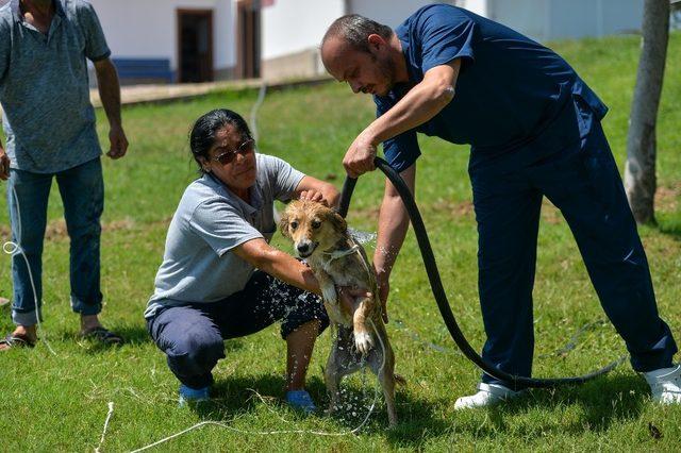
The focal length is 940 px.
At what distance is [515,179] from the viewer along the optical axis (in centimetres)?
444

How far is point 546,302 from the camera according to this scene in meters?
6.45

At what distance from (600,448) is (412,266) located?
3784mm

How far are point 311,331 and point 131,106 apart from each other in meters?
16.3

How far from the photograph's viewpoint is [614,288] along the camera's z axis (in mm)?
4344

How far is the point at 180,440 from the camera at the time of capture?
4305 mm

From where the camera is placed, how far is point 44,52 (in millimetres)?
5762

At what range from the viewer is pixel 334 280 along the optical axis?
4129 mm

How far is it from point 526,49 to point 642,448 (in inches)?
71.9

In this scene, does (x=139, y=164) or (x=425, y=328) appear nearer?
(x=425, y=328)

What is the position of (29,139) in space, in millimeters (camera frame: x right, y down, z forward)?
(-1920, -535, 5785)

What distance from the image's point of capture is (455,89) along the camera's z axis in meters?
4.16

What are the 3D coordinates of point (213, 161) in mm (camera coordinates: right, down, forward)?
(-623, -321, 4594)

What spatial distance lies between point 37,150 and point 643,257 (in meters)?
3.62

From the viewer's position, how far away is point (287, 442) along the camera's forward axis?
4.22 m

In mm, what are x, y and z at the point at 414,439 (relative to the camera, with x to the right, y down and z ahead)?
(332, 958, 4211)

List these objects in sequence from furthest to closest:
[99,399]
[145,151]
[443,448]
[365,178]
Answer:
[145,151] → [365,178] → [99,399] → [443,448]

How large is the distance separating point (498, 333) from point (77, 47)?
3.17 metres

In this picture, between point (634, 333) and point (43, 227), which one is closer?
point (634, 333)

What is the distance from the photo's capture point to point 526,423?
436 cm

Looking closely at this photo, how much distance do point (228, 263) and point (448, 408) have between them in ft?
4.37

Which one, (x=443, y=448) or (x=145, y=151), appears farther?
(x=145, y=151)

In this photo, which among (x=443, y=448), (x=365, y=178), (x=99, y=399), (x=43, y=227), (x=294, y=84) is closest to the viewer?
(x=443, y=448)
